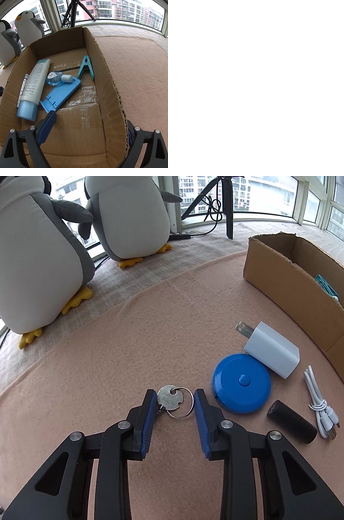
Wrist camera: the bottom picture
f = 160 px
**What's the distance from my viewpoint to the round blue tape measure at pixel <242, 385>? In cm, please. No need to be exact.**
11 cm

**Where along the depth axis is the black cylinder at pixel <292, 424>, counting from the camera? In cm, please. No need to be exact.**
9 cm

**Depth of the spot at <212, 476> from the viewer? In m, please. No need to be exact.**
0.09 m

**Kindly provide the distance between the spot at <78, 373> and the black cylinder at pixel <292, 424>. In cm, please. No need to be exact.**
20 cm

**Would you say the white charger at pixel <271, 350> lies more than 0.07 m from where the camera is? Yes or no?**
Yes

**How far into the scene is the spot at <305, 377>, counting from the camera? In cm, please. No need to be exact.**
11 cm

